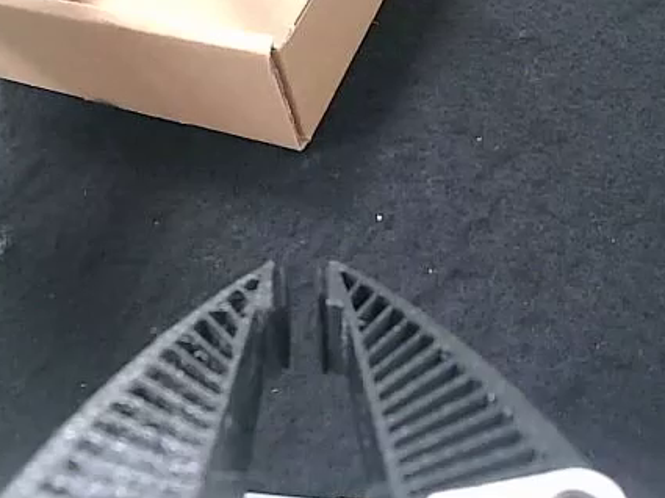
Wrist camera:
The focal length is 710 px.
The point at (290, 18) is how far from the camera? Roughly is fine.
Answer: 0.30m.
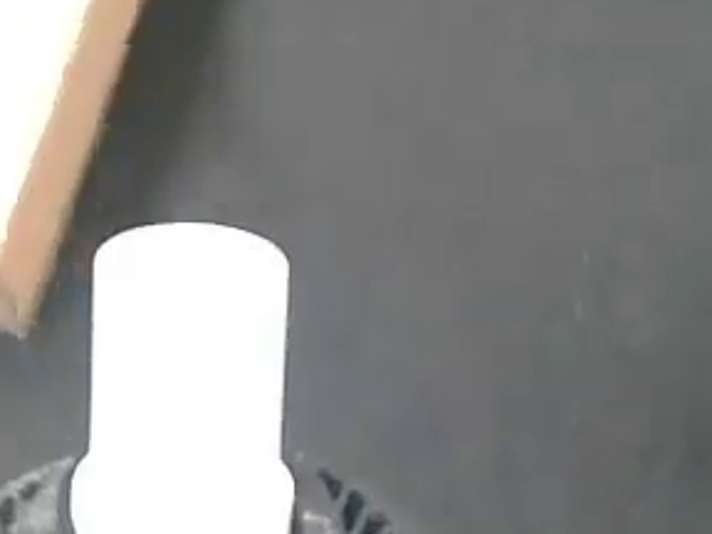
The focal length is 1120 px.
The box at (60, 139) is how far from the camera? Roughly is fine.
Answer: 0.30m.
